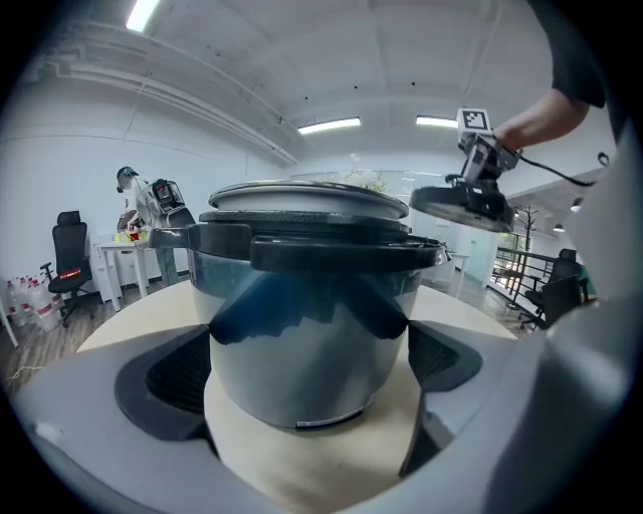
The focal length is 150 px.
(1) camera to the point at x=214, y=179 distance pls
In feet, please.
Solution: 8.0ft
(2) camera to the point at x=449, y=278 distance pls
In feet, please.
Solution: 9.6ft
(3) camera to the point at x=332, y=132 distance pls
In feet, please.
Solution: 11.4ft
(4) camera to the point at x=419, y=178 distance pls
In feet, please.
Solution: 9.6ft
